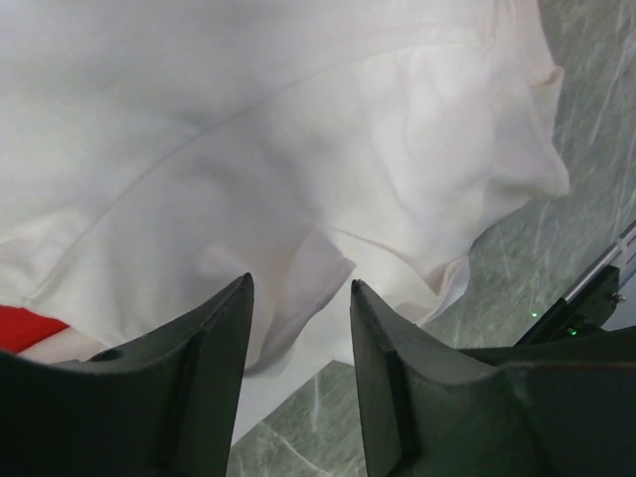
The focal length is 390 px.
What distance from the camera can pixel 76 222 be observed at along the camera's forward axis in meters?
0.14

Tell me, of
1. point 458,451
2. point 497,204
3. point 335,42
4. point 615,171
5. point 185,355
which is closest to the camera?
point 458,451

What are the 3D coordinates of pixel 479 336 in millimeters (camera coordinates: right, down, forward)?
(134, 78, 318)

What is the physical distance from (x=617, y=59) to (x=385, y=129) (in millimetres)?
237

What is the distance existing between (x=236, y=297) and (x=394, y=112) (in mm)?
134

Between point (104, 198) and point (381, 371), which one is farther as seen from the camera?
point (104, 198)

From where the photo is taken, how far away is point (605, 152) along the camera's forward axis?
336 millimetres

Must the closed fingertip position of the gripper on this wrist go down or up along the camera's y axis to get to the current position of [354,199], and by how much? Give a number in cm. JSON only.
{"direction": "up", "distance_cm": 4.0}

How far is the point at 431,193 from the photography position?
22.4 cm

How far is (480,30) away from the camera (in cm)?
21.2

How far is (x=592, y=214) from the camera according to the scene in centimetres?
35.9

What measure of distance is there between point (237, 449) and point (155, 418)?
0.587 feet

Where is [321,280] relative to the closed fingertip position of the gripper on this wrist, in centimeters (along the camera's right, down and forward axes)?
(0.8, 0.3, 5.6)

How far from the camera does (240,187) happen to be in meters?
0.17

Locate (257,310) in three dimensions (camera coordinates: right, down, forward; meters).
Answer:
(-0.029, 0.034, 0.191)

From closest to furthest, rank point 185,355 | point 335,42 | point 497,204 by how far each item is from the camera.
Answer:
point 185,355 < point 335,42 < point 497,204

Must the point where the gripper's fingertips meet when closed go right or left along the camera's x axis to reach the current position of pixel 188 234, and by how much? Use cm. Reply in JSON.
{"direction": "left", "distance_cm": 4.7}

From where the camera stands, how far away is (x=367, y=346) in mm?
101

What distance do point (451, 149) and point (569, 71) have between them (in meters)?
0.13

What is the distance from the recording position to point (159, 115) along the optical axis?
0.14m

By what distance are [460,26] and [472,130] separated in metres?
0.06

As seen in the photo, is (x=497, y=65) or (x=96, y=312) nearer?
(x=96, y=312)

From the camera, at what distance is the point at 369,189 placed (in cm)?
20.7

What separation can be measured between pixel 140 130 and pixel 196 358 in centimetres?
9.8

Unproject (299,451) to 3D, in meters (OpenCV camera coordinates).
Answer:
(-0.011, 0.133, 0.244)

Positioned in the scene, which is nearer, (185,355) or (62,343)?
(185,355)

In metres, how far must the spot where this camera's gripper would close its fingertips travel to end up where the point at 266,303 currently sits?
0.05
